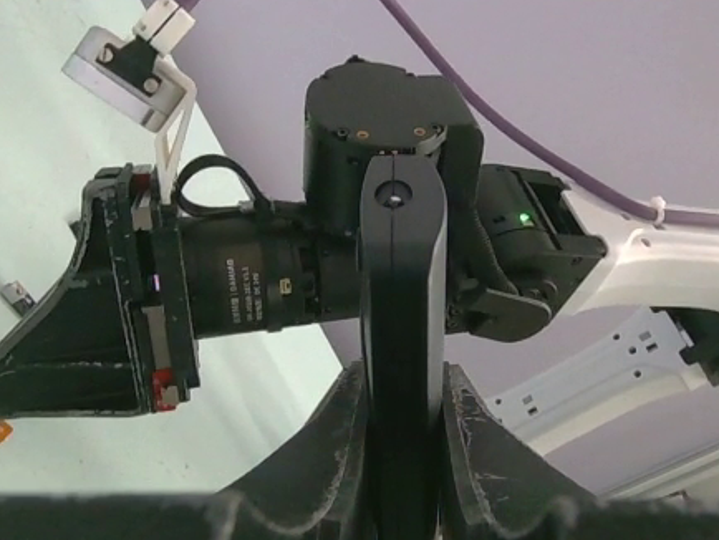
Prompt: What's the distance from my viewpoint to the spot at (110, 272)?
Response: 27.2 centimetres

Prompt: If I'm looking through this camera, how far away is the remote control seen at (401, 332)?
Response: 10.0 centimetres

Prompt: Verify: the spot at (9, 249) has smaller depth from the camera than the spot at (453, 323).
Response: no

